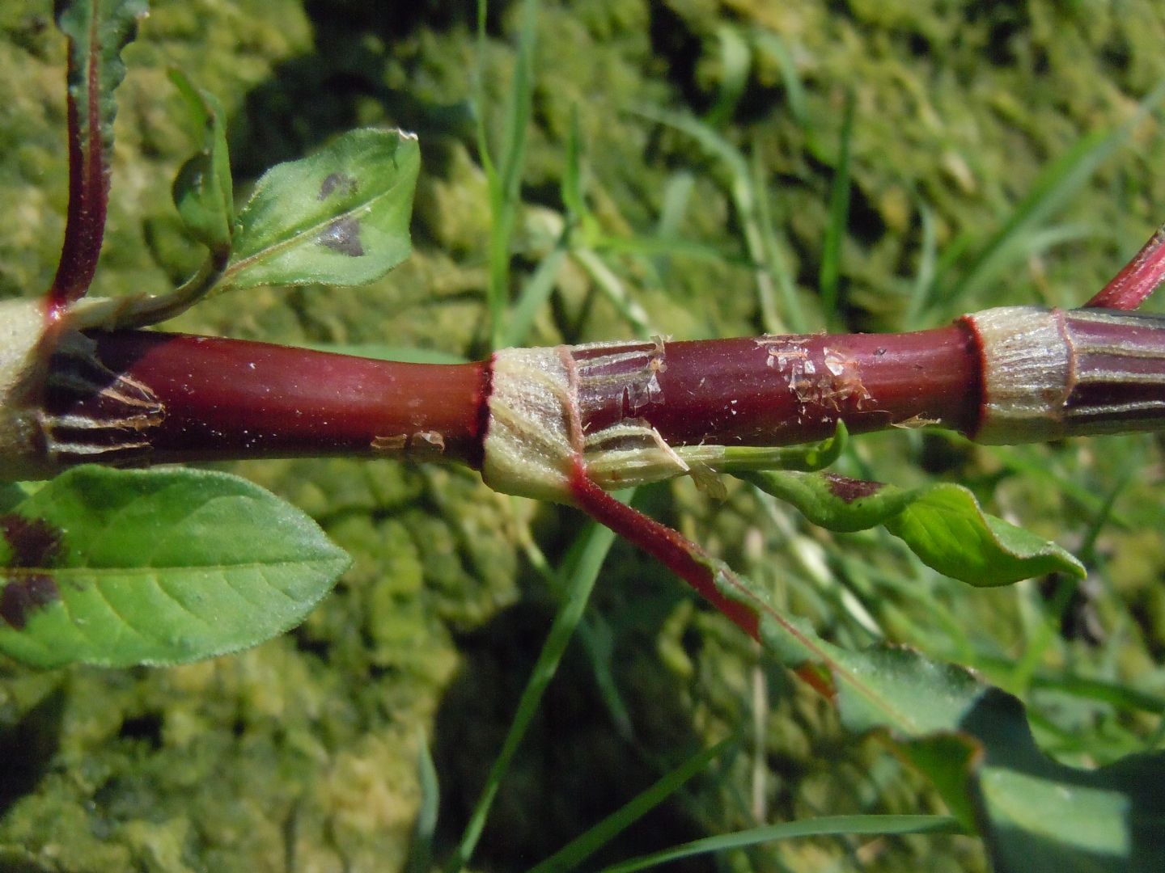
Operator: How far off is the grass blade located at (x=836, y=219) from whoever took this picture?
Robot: 11.1 centimetres
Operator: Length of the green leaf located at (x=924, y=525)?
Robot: 1.8 centimetres
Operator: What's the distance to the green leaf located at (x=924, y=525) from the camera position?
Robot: 6.8 centimetres
